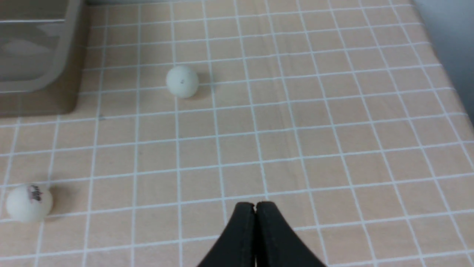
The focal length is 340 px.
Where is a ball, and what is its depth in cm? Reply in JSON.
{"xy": [30, 197], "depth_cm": 32.8}
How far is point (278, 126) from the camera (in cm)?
40.8
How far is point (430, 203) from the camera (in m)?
0.362
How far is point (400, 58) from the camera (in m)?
0.462
